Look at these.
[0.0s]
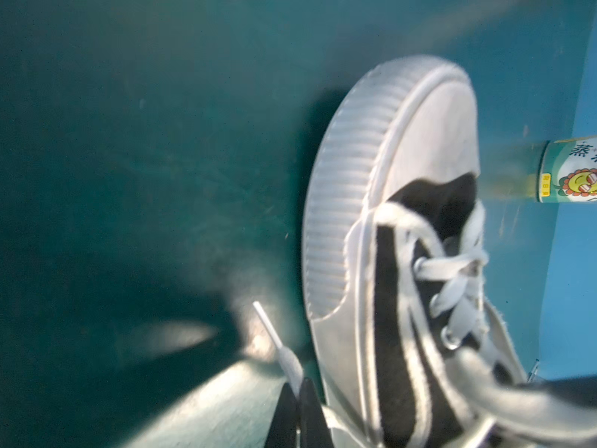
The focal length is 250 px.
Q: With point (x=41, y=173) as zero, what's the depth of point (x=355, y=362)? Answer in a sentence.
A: Point (x=355, y=362) is more remote from the camera than point (x=41, y=173) by 2.9 cm.
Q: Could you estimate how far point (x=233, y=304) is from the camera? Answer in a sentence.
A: Seen from the camera, point (x=233, y=304) lies at a depth of 9.6 cm.
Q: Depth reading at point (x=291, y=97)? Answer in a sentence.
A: The camera sees point (x=291, y=97) at a depth of 10.2 cm.
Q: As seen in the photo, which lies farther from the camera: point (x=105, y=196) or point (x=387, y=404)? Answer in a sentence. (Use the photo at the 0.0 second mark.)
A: As for point (x=105, y=196) and point (x=387, y=404), the farther away is point (x=387, y=404).
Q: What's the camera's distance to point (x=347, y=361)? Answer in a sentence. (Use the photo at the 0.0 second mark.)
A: The depth of point (x=347, y=361) is 9.3 cm.
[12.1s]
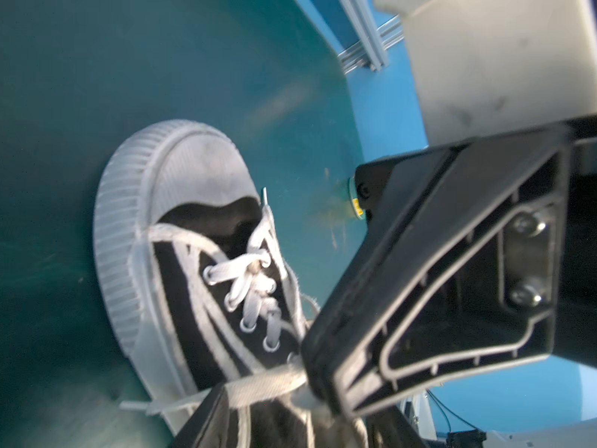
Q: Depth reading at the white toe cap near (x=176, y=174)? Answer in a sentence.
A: The camera sees the white toe cap near (x=176, y=174) at a depth of 11.4 cm.
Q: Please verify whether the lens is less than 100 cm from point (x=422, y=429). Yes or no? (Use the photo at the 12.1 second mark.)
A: Yes
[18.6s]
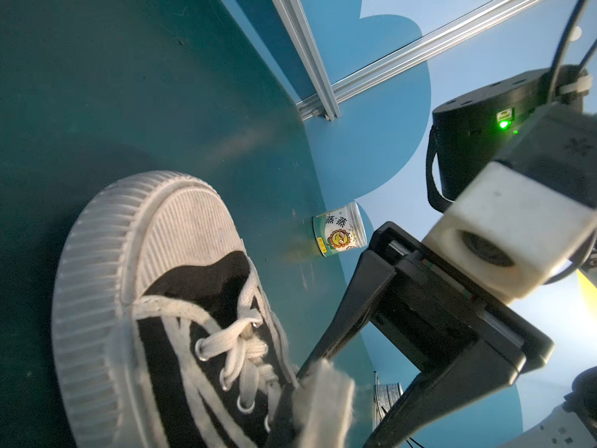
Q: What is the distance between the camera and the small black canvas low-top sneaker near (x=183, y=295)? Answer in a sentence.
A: The small black canvas low-top sneaker near (x=183, y=295) sits 9.7 cm from the camera.
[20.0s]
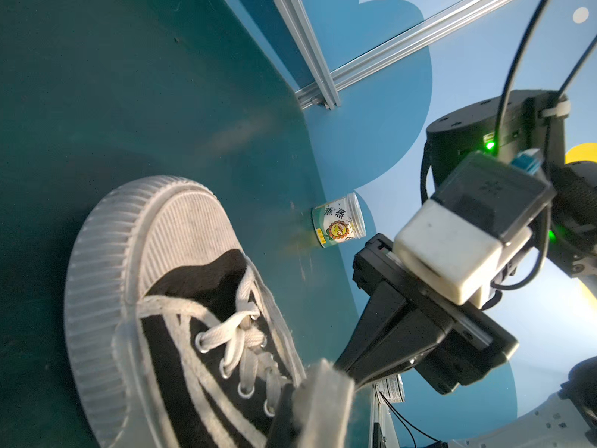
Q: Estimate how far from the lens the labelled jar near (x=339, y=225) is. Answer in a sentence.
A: From where the picture was taken, the labelled jar near (x=339, y=225) is about 45.5 cm away.
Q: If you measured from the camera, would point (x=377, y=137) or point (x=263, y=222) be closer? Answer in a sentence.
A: When point (x=377, y=137) and point (x=263, y=222) are compared by distance to the camera, the closer is point (x=263, y=222).
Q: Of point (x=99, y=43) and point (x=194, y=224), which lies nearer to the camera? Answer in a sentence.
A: Point (x=99, y=43) and point (x=194, y=224) differ in depth, and the closer of them is point (x=194, y=224).
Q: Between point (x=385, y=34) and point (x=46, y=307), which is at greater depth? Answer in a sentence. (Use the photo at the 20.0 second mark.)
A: Of point (x=385, y=34) and point (x=46, y=307), the one with the larger depth is point (x=385, y=34).
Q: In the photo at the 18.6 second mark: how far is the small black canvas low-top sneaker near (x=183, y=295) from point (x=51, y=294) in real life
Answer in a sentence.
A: The actual distance between point (x=51, y=294) and the small black canvas low-top sneaker near (x=183, y=295) is close to 4.6 cm.
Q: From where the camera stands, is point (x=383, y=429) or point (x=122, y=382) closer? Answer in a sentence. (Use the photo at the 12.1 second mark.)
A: Of point (x=383, y=429) and point (x=122, y=382), the lower depth value goes to point (x=383, y=429).
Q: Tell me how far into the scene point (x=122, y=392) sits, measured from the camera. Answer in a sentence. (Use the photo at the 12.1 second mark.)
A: Point (x=122, y=392) sits 10.7 cm from the camera.
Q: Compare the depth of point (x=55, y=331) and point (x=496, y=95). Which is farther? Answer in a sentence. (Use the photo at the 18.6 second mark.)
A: Checking point (x=55, y=331) against point (x=496, y=95), the farther from the camera turns out to be point (x=496, y=95).
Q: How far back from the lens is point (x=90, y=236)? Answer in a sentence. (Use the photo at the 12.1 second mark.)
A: Seen from the camera, point (x=90, y=236) lies at a depth of 11.2 cm.
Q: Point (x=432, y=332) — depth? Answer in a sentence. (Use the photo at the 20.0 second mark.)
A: Seen from the camera, point (x=432, y=332) lies at a depth of 14.3 cm.
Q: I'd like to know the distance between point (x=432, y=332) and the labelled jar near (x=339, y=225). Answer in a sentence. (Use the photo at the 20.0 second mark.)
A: Point (x=432, y=332) and the labelled jar near (x=339, y=225) sit about 31.7 cm from each other.
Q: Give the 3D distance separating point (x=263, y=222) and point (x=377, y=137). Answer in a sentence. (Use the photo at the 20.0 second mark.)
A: The real-world distance between point (x=263, y=222) and point (x=377, y=137) is approximately 48.6 cm.
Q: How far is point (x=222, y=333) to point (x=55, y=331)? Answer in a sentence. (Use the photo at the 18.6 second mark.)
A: Point (x=55, y=331) lies at a distance from point (x=222, y=333) of about 5.5 cm.
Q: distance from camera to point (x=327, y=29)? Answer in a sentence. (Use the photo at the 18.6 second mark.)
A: The z-distance from the camera to point (x=327, y=29) is 52.1 cm.
